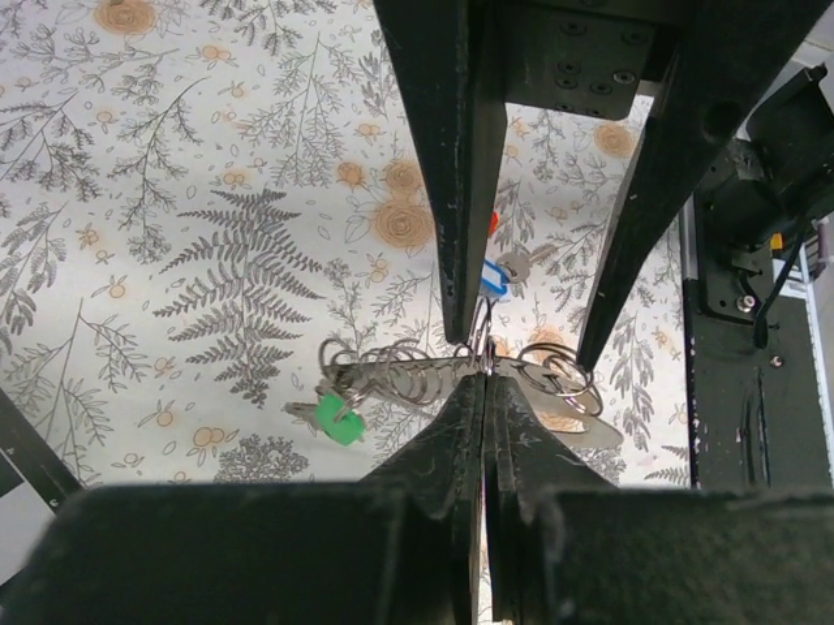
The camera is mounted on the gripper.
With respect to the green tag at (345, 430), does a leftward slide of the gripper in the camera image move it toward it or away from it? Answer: Toward it
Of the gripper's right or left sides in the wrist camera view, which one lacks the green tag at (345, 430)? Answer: Right
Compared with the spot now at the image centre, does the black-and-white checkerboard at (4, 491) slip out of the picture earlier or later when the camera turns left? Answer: Later
